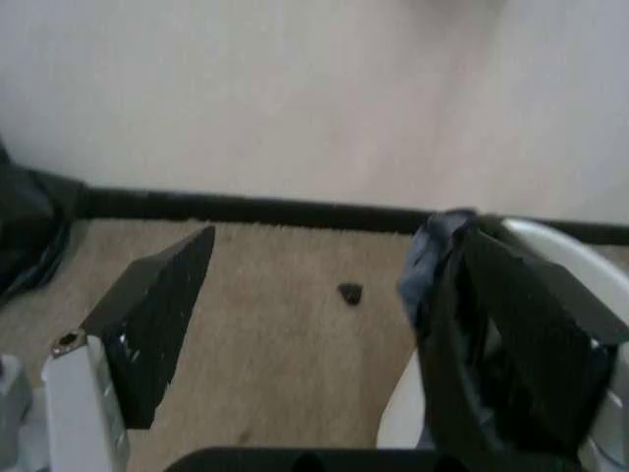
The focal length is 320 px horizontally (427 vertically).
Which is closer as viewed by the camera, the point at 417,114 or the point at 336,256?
the point at 417,114

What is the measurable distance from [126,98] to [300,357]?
1.307 feet

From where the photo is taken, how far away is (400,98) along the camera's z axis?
529 mm

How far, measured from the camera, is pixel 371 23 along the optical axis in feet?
1.49

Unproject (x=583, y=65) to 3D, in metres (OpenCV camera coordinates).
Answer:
(0.449, -0.219, 0.533)

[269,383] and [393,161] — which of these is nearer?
[269,383]

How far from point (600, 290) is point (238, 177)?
0.52 metres

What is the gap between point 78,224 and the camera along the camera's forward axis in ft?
1.86

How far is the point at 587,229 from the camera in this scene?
79.4cm

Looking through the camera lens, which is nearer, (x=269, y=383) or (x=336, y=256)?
(x=269, y=383)

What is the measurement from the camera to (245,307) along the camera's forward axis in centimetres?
55.1

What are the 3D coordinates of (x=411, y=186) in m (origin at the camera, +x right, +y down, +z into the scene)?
(0.196, -0.081, 0.647)

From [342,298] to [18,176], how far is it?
0.54m

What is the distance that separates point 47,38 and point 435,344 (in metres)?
0.54

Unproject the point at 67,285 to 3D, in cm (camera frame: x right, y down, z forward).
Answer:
(-39.5, 5.5, 50.5)

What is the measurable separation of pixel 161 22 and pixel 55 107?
19.6 cm

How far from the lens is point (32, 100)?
45.2 cm

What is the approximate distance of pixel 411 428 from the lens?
0.37m

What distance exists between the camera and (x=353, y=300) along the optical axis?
597 millimetres

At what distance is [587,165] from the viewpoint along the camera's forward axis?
67.0cm

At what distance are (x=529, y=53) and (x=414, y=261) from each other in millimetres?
352
